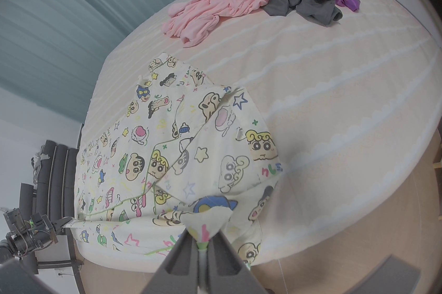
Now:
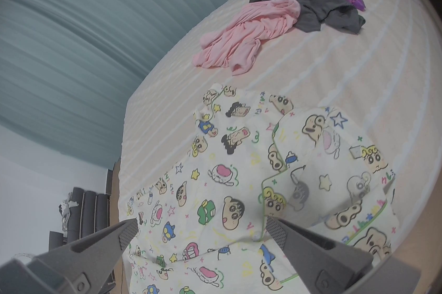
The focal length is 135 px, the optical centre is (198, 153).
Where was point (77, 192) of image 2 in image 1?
[50, 145]
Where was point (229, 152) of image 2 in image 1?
[149, 116]
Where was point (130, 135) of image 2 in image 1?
[98, 91]
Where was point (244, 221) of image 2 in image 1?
[141, 176]
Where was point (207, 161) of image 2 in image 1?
[134, 122]
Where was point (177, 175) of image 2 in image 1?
[115, 131]
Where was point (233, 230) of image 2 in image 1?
[132, 181]
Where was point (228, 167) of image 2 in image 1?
[144, 129]
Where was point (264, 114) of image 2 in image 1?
[184, 87]
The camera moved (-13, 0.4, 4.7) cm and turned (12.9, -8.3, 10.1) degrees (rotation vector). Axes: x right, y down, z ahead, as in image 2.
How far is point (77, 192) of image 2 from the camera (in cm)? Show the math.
Same point in image 1: (50, 145)
Lens distortion: too large to triangulate
Depth by eye ≈ 138.5 cm
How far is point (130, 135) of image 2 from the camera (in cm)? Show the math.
Same point in image 1: (98, 91)
Lens distortion: too large to triangulate
Depth by eye ≈ 70.2 cm
